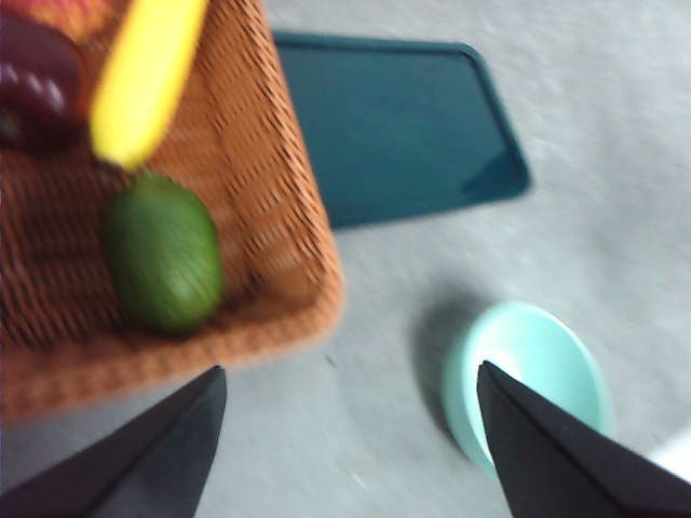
The camera depth at the banana at (144,77) is 27.2 cm.
In the comparison between the brown wicker basket at (275,221) and the dark-green avocado at (164,253), the closer to the camera is the dark-green avocado.
The 3D distance between the banana at (144,77) and the dark-green avocado at (164,253) comes to 10.8 cm.
The range from the camera to the spot at (545,169) is 49.1 cm.
The distance between the lens and the spot at (605,155) is 54.5 cm.
